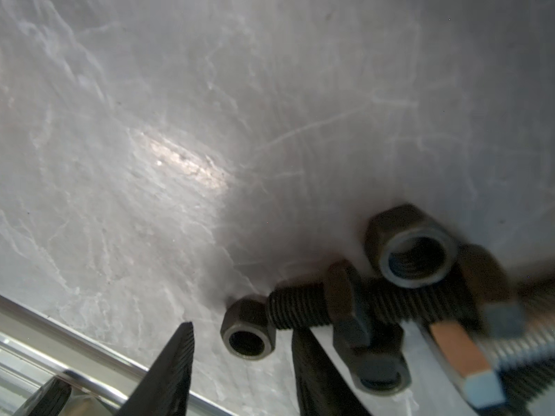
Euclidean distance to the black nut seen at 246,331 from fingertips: 0.005 metres.
